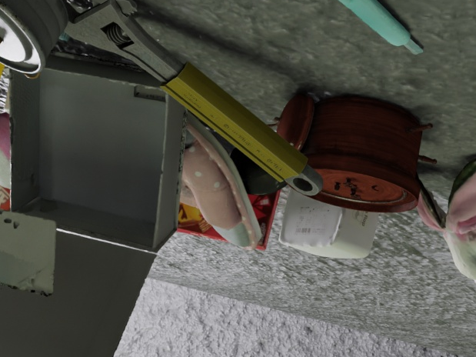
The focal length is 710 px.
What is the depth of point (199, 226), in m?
0.947
